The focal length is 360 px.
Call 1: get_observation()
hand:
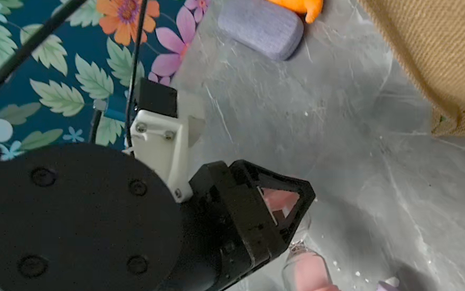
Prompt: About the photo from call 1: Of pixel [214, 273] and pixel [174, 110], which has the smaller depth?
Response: pixel [214, 273]

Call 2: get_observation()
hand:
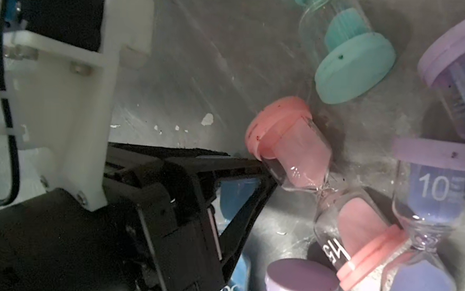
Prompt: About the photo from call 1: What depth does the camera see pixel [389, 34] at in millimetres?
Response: 210

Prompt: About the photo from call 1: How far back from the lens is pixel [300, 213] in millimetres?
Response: 272

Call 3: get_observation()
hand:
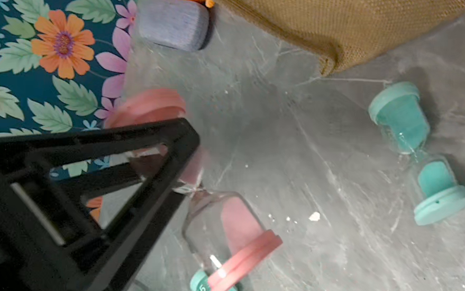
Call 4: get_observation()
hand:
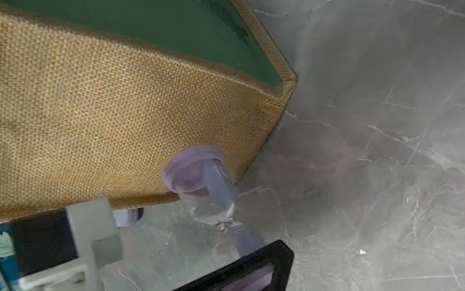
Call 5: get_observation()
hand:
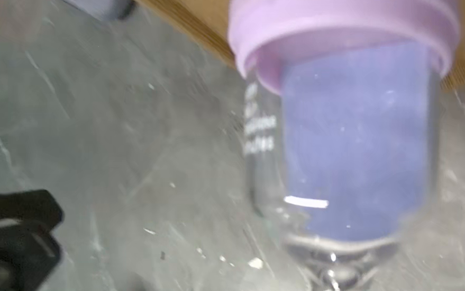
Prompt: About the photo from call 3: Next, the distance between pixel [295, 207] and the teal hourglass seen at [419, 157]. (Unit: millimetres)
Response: 140

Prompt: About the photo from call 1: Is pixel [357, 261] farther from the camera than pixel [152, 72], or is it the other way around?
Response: pixel [152, 72]

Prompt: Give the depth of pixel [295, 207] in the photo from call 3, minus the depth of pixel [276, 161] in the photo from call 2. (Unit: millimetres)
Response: 159

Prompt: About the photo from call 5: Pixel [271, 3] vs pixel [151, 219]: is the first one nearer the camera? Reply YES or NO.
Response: YES.

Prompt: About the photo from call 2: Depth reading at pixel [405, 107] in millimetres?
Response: 183

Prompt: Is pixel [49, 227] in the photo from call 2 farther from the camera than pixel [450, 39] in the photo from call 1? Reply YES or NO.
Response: NO.

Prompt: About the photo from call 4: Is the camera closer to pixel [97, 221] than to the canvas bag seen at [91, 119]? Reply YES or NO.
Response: YES.

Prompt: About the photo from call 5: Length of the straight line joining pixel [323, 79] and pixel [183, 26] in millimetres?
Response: 149

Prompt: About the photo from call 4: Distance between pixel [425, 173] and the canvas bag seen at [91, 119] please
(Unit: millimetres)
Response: 256

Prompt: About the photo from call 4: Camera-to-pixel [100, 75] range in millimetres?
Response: 286

